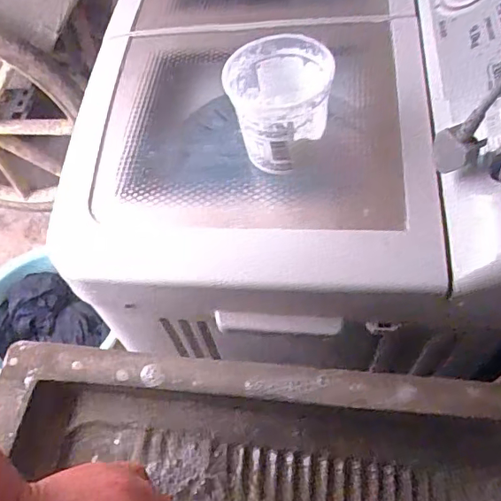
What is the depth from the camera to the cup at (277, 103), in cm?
46.0
